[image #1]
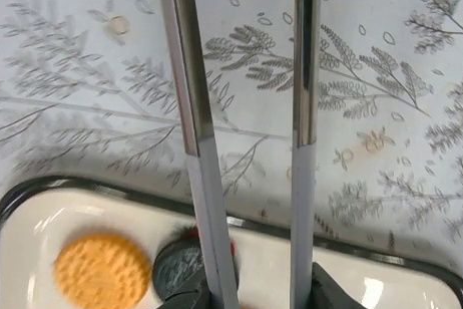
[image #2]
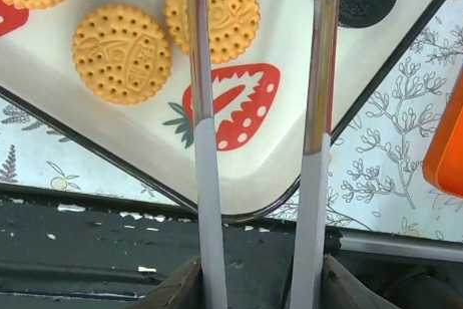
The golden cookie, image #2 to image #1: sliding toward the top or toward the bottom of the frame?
toward the bottom

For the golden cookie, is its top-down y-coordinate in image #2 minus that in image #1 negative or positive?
negative

